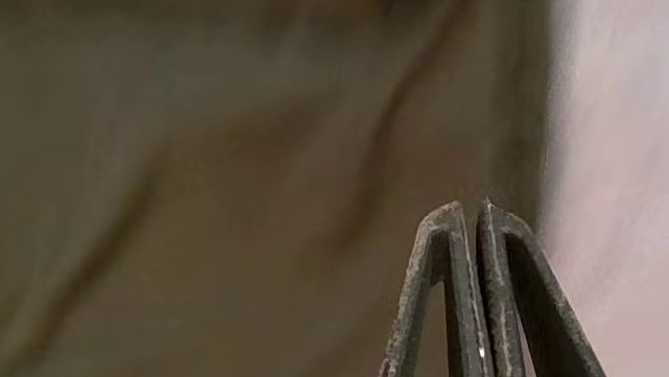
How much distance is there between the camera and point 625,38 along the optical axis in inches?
9.81

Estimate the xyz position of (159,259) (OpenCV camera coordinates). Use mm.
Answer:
(-74, 31, 299)

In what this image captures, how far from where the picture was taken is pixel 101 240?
0.30m

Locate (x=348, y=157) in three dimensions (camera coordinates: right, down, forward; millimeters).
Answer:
(6, -12, 264)

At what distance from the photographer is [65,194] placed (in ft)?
1.02

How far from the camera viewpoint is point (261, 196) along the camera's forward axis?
0.920ft

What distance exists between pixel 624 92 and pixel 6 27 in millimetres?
260

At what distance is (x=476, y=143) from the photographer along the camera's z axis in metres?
0.25

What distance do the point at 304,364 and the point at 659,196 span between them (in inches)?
6.19

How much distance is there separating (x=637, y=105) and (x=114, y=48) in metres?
0.21

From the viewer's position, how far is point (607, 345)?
0.26m

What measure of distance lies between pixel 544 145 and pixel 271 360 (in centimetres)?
14.3

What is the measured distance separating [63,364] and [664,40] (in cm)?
29.7

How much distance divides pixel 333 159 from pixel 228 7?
75 millimetres

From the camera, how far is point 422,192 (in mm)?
257

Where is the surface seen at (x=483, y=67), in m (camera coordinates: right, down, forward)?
(0.056, -0.045, 0.249)

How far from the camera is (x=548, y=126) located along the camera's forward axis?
25.9 cm

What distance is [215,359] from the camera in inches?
11.70
